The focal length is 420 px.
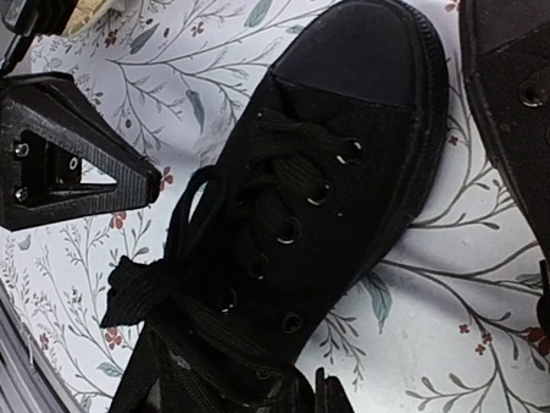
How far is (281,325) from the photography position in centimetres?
13.4

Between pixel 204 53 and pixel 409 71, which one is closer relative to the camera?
pixel 409 71

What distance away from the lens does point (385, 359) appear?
156 millimetres

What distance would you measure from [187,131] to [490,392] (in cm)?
20.6

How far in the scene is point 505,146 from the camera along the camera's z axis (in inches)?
4.70

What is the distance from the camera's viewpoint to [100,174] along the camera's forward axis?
0.908ft

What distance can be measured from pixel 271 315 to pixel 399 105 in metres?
0.083

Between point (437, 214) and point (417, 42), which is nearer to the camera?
point (417, 42)

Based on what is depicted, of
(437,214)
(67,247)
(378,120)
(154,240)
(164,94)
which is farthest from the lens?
(67,247)

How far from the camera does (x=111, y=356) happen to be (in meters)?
0.237

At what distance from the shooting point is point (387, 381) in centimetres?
15.4

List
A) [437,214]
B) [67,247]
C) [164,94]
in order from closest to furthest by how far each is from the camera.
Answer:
[437,214] < [164,94] < [67,247]

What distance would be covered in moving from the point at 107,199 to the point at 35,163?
41mm

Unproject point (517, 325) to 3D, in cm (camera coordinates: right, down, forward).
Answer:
(8.9, 4.6, 13.2)

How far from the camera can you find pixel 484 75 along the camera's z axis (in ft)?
0.402

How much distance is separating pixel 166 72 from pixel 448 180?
0.641 feet

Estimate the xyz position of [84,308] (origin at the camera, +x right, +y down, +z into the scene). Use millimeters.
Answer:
(-129, 70, 258)

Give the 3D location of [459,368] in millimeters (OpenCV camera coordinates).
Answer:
(69, 63, 140)

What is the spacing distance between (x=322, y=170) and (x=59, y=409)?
0.895ft

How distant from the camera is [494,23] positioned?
118 millimetres

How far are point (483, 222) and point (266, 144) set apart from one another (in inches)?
3.50

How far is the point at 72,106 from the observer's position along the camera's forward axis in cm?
17.0
